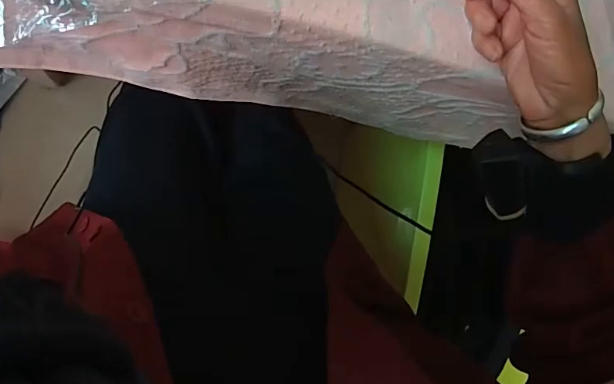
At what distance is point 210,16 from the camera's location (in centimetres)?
25.1

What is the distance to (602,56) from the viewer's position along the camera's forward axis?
1.115 feet

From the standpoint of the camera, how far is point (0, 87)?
2.599 feet

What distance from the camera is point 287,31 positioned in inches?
10.32

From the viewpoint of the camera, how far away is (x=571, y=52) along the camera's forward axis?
22.9 centimetres

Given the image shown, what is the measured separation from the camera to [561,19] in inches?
8.99
